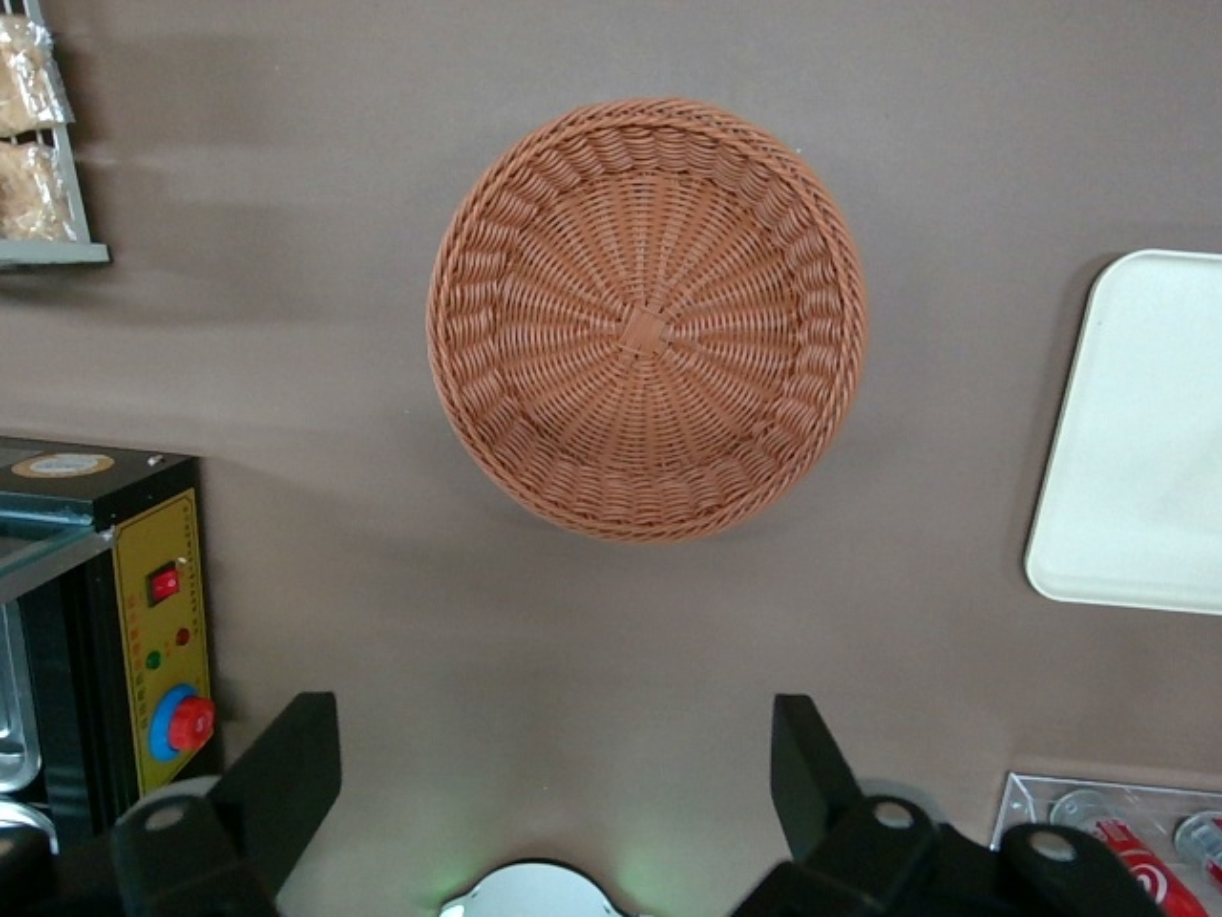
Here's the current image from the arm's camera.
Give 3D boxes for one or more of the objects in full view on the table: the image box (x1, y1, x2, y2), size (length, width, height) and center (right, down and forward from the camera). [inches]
1. round wicker basket: [428, 99, 867, 543]; [11.1, 11.0, 2.4]; [0.9, -3.4, 20.4] in

